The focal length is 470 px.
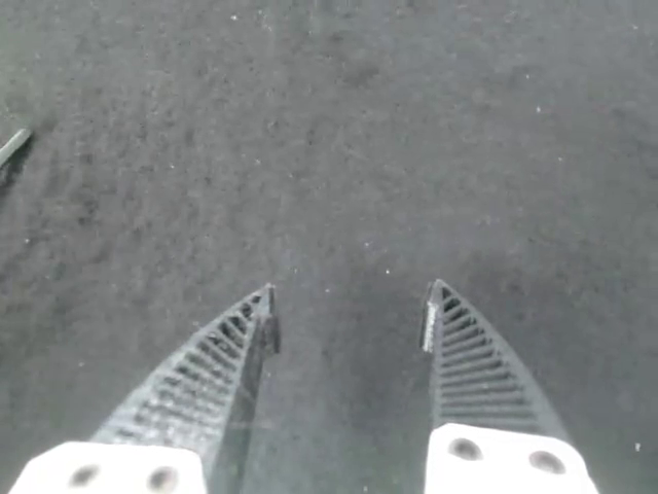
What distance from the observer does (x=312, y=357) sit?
0.156 metres

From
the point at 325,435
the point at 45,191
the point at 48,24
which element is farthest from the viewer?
the point at 48,24

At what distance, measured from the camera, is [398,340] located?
15.6cm

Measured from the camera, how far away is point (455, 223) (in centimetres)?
16.5

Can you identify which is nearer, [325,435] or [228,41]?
[325,435]

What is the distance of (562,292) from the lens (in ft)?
0.515

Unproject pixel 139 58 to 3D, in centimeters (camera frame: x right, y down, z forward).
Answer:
(-7.5, -7.4, 19.1)

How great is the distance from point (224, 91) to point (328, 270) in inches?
3.27

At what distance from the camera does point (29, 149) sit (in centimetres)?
18.3

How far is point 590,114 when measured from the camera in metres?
0.173

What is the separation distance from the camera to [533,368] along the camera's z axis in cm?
15.1

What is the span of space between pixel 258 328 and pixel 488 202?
98mm

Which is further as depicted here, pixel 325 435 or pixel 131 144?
pixel 131 144

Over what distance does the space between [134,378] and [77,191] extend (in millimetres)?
73

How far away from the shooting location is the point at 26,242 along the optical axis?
0.173m

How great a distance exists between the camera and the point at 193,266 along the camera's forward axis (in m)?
0.167

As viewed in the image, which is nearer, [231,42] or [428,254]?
[428,254]

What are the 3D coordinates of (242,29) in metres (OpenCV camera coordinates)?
(-0.033, -0.086, 0.191)

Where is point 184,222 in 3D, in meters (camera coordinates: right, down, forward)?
(-0.051, -0.006, 0.171)

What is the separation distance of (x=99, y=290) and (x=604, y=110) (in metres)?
0.195

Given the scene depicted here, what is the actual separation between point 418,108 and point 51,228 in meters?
0.144

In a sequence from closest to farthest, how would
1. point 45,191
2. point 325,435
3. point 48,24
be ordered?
point 325,435 < point 45,191 < point 48,24

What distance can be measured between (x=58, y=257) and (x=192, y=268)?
0.050 metres
